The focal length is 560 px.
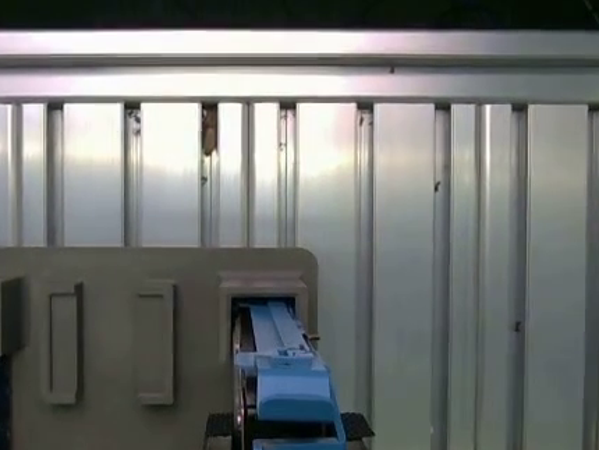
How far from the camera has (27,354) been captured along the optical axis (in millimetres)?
265

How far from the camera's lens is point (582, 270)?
29.9cm

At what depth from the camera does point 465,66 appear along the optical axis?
0.959 ft

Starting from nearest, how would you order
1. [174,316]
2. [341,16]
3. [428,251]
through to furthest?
1. [174,316]
2. [428,251]
3. [341,16]

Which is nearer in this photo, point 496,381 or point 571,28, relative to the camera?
point 496,381

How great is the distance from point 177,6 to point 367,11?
379 millimetres

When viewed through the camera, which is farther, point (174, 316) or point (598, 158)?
point (598, 158)

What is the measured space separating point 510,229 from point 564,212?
29 mm

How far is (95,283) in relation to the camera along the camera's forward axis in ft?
0.88

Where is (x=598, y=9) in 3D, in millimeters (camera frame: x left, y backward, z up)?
(-602, -1171, 437)

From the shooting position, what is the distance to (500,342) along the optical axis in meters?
0.30

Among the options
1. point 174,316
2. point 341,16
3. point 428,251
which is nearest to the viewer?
point 174,316

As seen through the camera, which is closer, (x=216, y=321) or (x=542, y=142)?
(x=216, y=321)

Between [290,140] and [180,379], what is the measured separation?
0.438ft

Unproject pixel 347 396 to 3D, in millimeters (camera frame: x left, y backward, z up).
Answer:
(-24, -288, -88)

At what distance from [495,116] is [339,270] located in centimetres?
11.3

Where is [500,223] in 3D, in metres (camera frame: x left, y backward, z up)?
(-0.103, -0.296, 0.001)

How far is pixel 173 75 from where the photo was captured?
27.9 cm

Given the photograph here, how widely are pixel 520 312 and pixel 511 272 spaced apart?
2.2 centimetres

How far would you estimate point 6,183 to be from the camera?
0.892ft

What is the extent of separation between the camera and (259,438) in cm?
12.6

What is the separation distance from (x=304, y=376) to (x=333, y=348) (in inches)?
6.26

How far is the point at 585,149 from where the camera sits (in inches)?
11.73
